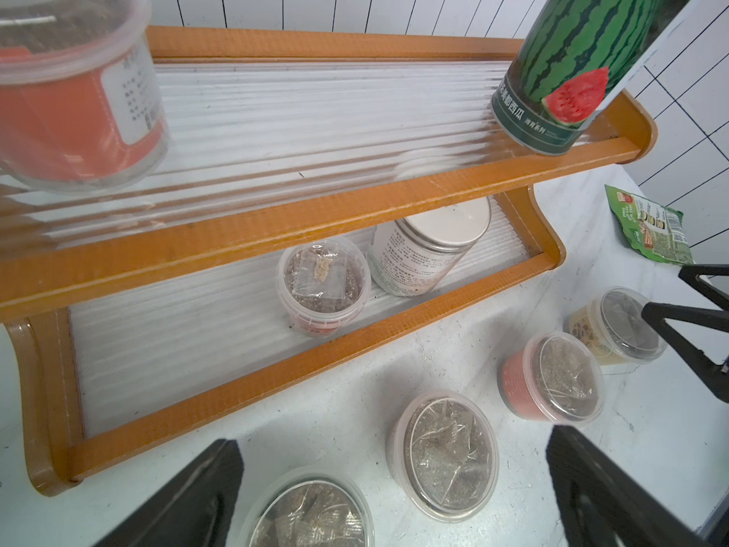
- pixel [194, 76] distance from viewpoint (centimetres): 18
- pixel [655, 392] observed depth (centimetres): 36
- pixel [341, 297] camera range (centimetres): 23
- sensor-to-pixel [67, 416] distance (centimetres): 20
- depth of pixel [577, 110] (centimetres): 20
